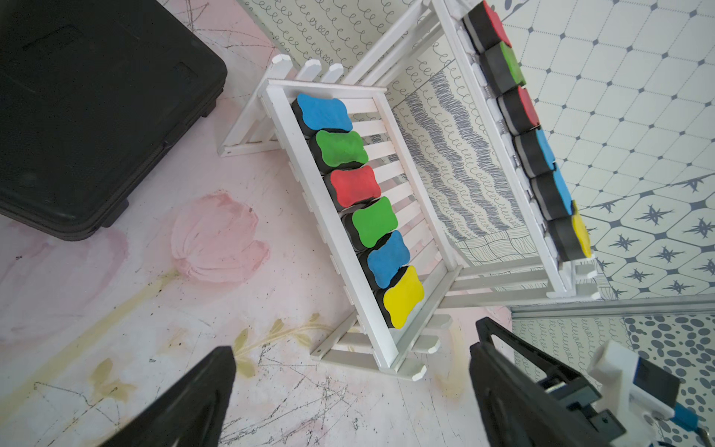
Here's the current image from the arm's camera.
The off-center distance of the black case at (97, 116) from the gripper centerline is 212 mm to the left.
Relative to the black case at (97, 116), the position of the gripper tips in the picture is lower.
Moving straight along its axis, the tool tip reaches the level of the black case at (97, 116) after 159 mm.
